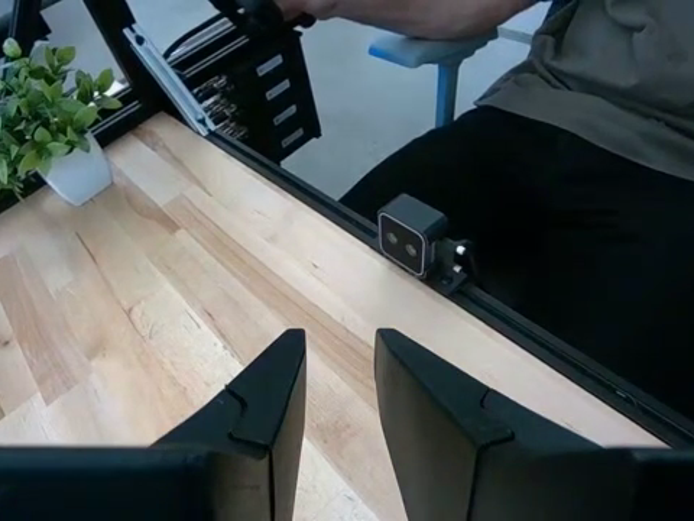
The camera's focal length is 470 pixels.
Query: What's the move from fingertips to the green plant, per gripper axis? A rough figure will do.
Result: 27 cm left, 2 cm up, 35 cm forward
